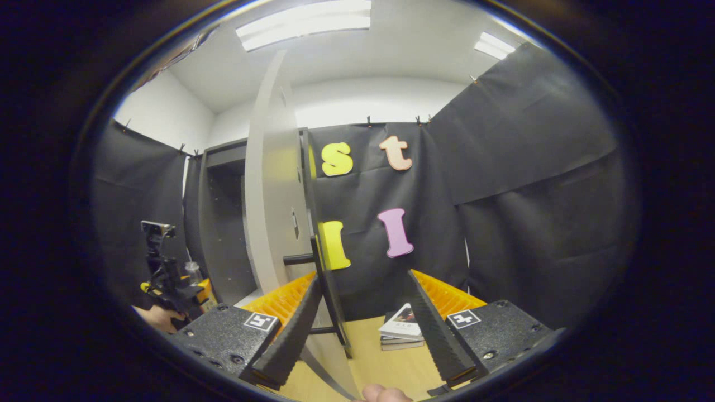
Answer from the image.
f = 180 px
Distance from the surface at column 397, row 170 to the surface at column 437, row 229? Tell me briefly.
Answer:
My estimate is 46.8cm.
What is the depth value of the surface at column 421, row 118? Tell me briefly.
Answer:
The surface at column 421, row 118 sits about 119.3cm away.
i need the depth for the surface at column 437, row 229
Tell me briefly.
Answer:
About 94.7cm from the camera.
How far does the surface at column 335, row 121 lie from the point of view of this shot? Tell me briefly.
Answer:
The camera is 120.1cm from the surface at column 335, row 121.
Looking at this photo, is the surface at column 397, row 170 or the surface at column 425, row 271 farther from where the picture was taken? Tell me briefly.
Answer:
The surface at column 397, row 170 is further away.
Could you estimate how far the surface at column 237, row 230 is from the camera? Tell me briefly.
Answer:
I'd estimate 56.0cm.
